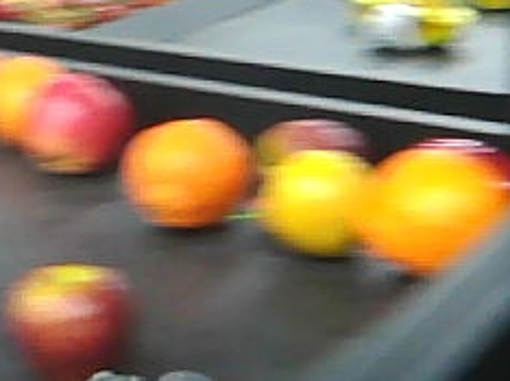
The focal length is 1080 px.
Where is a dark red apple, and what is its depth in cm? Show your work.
Pixel: (81, 112)
Opposite edges: (29, 115), (130, 135)
Apparent span = sqrt((130 - 29)**2 + (135 - 115)**2) = 103 px
Real span ~ 9.7 cm
Depth = focal length * real span / apparent span = 1080 * 9.7 / 103 = 101.7 cm
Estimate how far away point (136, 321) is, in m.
0.750
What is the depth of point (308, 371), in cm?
67.1
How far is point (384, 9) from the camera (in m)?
1.391
